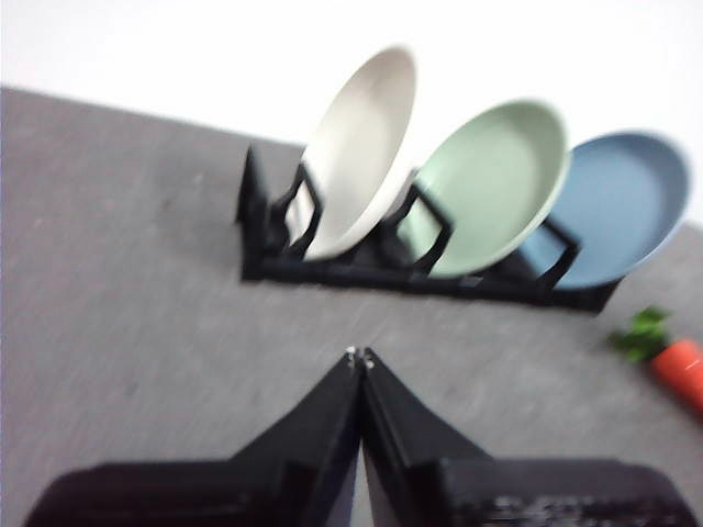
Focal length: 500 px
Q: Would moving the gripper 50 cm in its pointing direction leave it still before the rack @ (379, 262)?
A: no
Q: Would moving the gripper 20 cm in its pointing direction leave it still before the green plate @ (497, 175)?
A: yes
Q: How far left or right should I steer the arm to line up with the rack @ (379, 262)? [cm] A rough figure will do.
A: right 2 cm
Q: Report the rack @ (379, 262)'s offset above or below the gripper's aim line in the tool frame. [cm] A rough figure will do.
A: down 11 cm
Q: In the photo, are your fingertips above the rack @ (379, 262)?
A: no
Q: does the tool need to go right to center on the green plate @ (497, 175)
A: yes
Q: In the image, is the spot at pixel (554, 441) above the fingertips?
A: no
